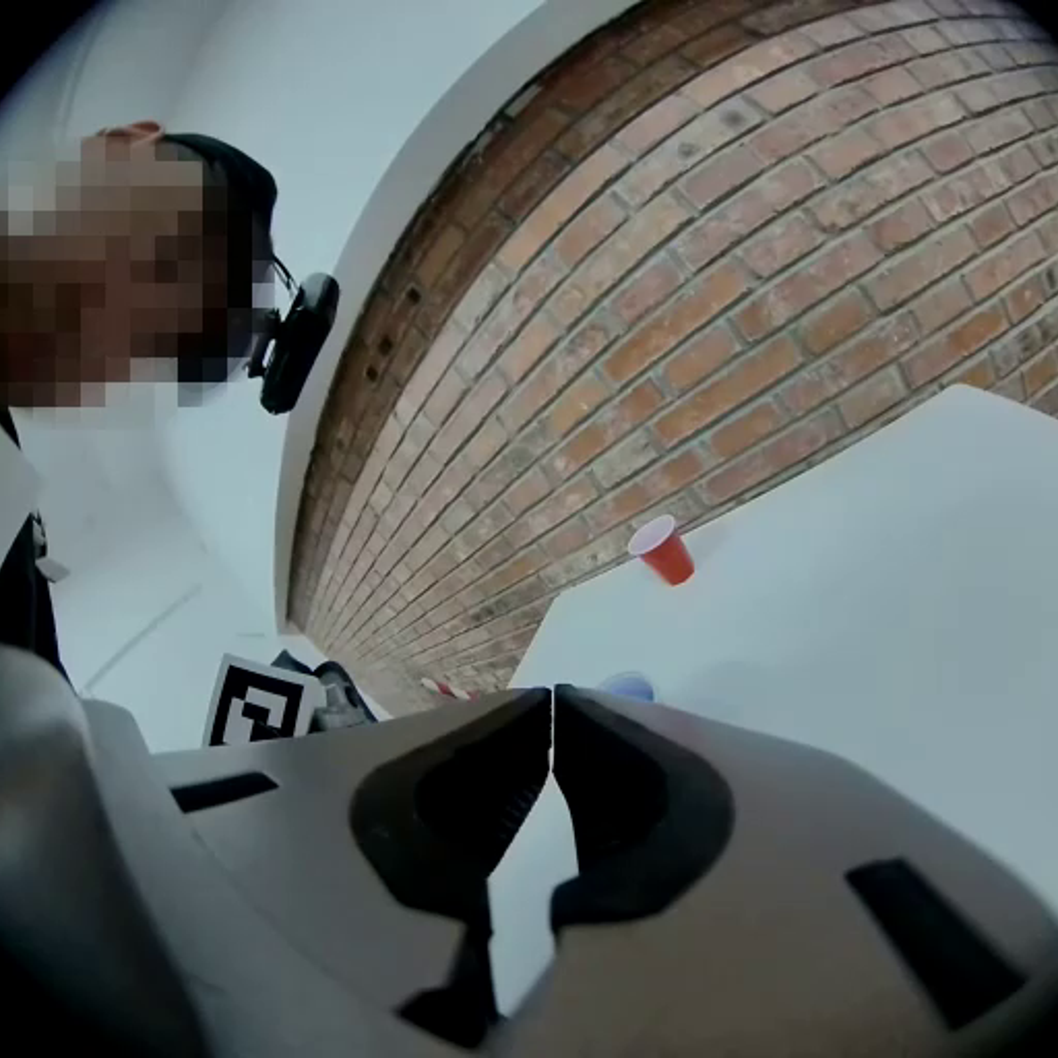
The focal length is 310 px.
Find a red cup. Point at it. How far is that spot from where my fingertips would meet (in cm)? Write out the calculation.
Where the fingertips would meet: at (532, 676), depth ~ 10.7 cm
Red cup: at (658, 546), depth ~ 38.4 cm
Forward = object depth - fingertip depth = 38.4 - 10.7 = 27.7 cm
Right of the fingertips ~ 14.2 cm
Down from the fingertips ~ -3.2 cm
Straight-line distance = sqrt(forward**2 + right**2 + down**2) = sqrt(27.7**2 + 14.2**2 + (-3.2)**2) = 31.3 cm
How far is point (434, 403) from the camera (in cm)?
57.0
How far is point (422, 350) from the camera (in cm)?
51.8
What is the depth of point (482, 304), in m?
0.441
